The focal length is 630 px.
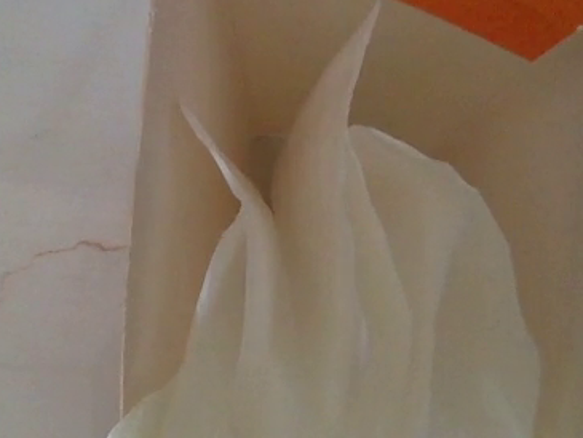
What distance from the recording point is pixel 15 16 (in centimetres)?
18.8

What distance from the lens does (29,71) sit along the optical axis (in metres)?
0.187

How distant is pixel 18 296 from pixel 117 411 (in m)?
0.044

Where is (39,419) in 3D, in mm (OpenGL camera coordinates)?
(-73, -58, -174)

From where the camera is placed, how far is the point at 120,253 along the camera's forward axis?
7.27 inches

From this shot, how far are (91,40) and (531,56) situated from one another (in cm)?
14.9

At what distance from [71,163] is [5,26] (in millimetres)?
46

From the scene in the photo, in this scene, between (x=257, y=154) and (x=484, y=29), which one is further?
(x=257, y=154)

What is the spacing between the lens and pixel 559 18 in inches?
2.80

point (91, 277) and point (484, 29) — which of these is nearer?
point (484, 29)

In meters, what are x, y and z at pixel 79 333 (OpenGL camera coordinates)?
(-0.062, -0.034, -0.179)

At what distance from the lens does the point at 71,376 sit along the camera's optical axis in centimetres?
17.7

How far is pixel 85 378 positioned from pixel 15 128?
0.077 metres

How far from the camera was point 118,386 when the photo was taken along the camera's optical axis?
179mm

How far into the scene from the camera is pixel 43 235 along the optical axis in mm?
181

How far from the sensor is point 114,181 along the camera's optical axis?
0.187 m

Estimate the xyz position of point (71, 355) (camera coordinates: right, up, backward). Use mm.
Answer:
(-65, -40, -178)

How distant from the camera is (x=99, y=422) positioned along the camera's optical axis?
0.177 m

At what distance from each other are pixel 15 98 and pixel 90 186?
0.034 metres
